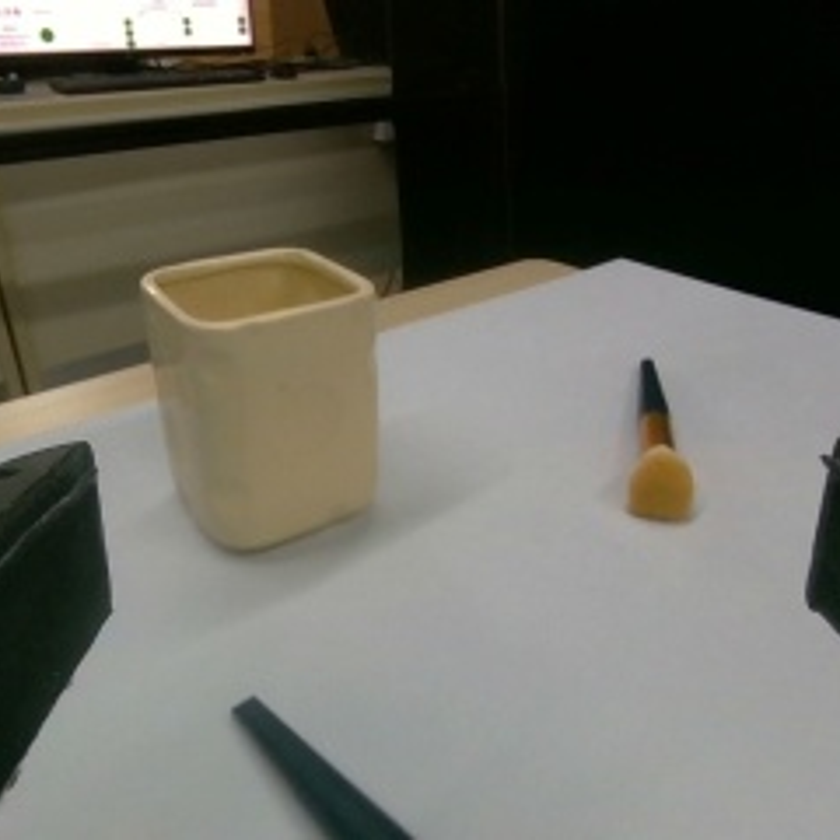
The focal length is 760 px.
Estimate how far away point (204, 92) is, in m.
1.407
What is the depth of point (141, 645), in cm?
28.5
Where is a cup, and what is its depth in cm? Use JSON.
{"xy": [260, 393], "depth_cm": 29.1}
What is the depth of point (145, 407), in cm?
45.1
